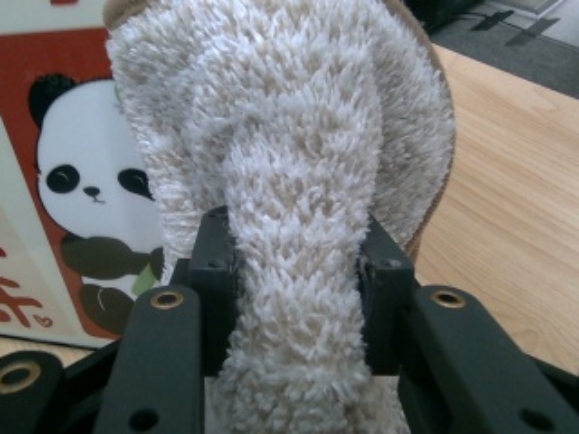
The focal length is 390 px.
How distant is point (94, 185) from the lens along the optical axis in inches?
5.97

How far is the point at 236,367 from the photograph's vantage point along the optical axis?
77mm

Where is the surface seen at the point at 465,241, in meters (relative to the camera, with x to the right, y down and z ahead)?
(0.108, 0.015, 0.253)

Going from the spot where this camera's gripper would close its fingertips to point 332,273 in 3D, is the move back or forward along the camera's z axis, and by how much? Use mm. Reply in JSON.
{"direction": "back", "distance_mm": 31}

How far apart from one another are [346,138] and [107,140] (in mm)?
95

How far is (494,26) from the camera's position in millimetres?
1431

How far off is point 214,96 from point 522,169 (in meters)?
0.260

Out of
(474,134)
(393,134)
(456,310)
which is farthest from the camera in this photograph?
(474,134)

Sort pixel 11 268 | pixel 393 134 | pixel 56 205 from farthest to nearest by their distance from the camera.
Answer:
pixel 11 268 → pixel 56 205 → pixel 393 134

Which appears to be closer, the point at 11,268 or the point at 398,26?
the point at 398,26

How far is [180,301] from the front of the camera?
0.070 m

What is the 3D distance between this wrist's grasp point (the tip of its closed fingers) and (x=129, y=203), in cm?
7.7

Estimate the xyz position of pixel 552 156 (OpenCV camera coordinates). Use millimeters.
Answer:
(179, -41, 285)

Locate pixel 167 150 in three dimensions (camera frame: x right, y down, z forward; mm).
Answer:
(-33, -18, 105)

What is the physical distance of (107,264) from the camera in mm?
180

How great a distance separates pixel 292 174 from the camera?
0.276 ft

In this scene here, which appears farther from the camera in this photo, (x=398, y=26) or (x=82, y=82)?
(x=82, y=82)

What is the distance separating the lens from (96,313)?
205mm

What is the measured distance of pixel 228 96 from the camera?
0.087 meters

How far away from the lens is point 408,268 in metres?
0.078

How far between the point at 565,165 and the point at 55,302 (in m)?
0.332

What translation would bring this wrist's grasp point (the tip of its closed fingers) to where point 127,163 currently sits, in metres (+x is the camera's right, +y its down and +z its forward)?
(-0.059, -0.027, 0.030)

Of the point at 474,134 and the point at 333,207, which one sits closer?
the point at 333,207

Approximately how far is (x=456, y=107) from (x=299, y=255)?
290mm

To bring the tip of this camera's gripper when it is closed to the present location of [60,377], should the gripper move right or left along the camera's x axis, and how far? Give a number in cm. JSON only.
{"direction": "left", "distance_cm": 3.2}

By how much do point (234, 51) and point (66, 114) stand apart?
0.273ft

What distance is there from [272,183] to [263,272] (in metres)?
0.019
